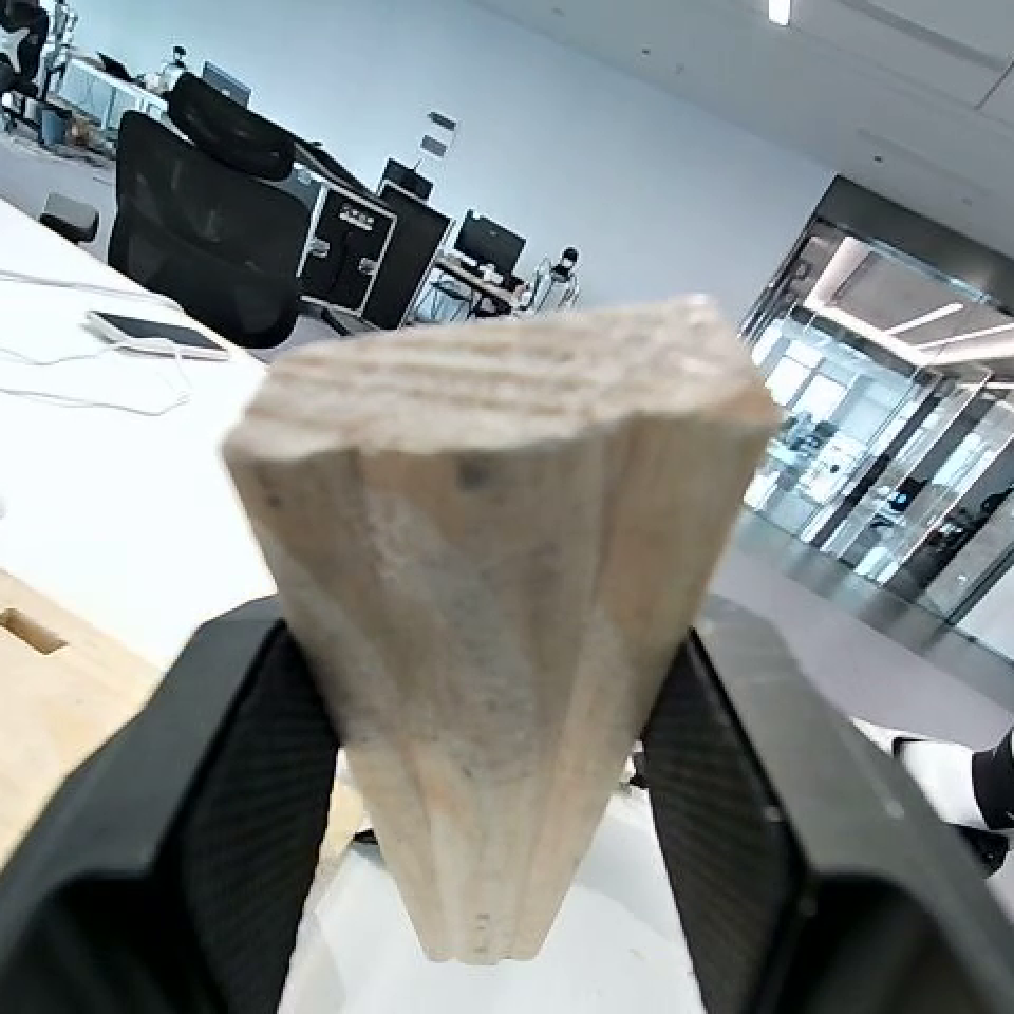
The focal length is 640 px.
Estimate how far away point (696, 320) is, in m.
0.061
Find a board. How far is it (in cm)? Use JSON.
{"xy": [491, 505], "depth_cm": 5.7}
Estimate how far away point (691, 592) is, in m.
0.065
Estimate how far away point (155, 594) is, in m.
0.416
